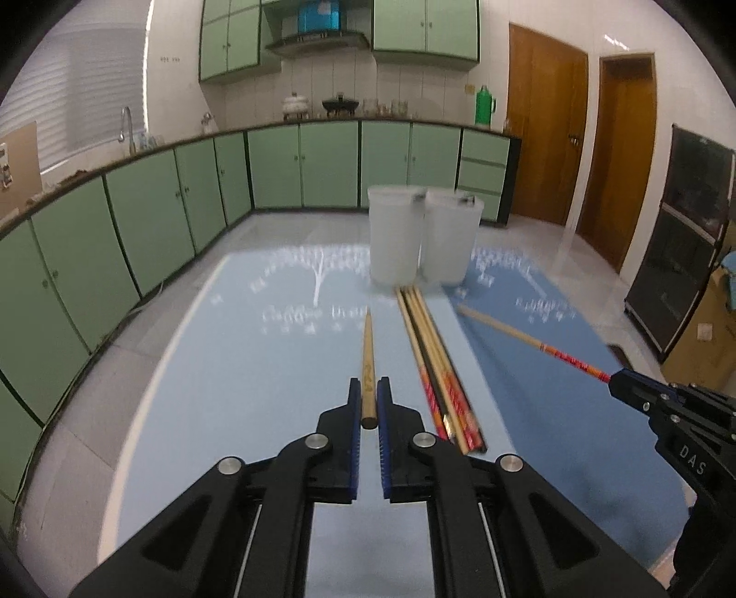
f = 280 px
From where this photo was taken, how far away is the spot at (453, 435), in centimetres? It's about 21.3 cm away.
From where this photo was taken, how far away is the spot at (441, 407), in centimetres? It's about 23.6 cm away.
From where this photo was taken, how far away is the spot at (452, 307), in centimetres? It's about 35.7 cm away.
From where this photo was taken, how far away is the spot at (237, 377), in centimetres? It's about 25.9 cm away.
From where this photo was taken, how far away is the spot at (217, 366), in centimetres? It's about 26.7 cm away.
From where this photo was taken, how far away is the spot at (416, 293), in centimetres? It's about 36.9 cm away.
